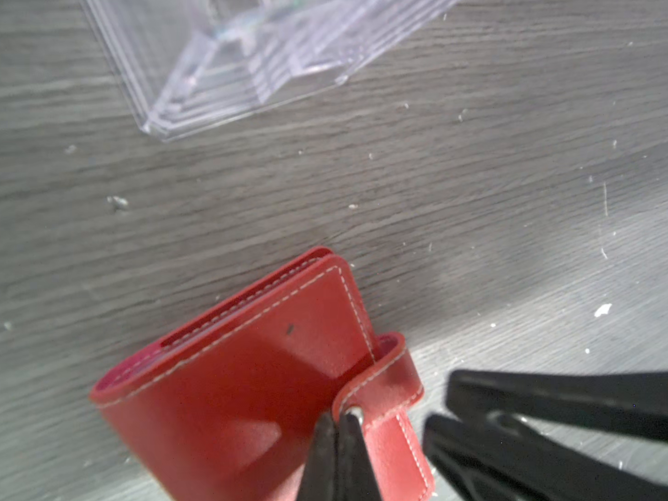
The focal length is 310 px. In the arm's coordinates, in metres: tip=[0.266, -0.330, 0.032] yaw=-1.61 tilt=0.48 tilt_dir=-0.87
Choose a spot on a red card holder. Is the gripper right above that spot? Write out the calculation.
Red card holder: at (240, 386)
Going straight down, the gripper lands at: (307, 401)
Gap right in the picture ~ -0.025 m
Gap up in the picture ~ 0.020 m
Picture right, in the arm's axes = (cos(yaw), sin(yaw)) = (cos(-1.61), sin(-1.61)) = (-0.039, -0.999)
Picture up, in the arm's axes = (-sin(yaw), cos(yaw)) = (0.999, -0.039)
Move = gap right * picture right + gap up * picture up = -0.025 * (-0.039, -0.999) + 0.020 * (0.999, -0.039) = (0.021, 0.024) m
Goal = tip + move = (0.266, -0.330) + (0.021, 0.024) = (0.287, -0.306) m
Distance to move = sqrt(0.021**2 + 0.024**2) = 0.032 m
Lined up (within 0.02 m)? 0.032 >= 0.02, so no
